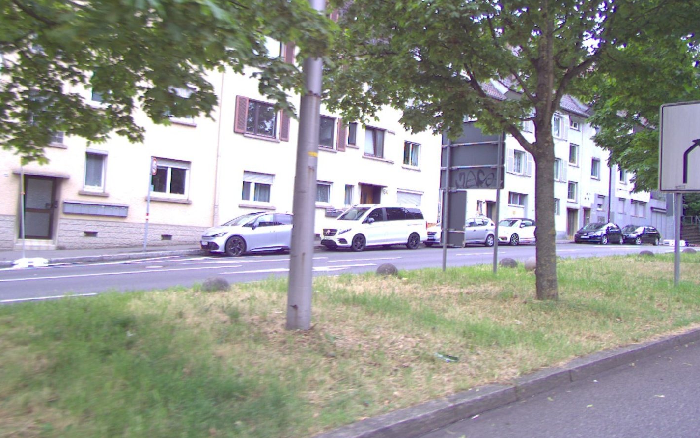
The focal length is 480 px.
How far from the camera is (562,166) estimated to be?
1468 inches

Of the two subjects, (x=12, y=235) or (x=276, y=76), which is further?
(x=12, y=235)

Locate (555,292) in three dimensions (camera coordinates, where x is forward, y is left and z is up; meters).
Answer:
(7.69, -3.09, -1.06)

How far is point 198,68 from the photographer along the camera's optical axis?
316 centimetres

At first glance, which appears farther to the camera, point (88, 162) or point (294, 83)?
point (88, 162)

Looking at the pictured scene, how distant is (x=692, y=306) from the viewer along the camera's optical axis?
7335 mm

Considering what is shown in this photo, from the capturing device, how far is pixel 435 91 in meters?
8.53

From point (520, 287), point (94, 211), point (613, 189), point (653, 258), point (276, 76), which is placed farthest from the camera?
point (613, 189)

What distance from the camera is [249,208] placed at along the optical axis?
2053cm

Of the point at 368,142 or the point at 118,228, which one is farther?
the point at 368,142

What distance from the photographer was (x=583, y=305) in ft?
23.0

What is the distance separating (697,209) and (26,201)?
6135cm

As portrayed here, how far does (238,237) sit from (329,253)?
10.6 feet

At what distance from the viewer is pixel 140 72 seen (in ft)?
12.8

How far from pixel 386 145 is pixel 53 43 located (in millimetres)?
23281

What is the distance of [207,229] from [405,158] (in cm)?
1738

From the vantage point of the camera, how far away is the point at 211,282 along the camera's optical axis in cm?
767

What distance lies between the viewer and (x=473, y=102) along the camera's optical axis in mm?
7300

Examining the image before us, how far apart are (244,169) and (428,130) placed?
13.6m

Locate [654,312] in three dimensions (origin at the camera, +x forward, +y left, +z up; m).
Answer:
(6.71, -3.93, -1.15)

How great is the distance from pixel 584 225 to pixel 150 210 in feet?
89.7

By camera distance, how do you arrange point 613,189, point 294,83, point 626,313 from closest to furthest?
point 294,83 → point 626,313 → point 613,189

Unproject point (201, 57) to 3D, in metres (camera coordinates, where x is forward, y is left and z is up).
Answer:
(2.83, 0.90, 0.94)
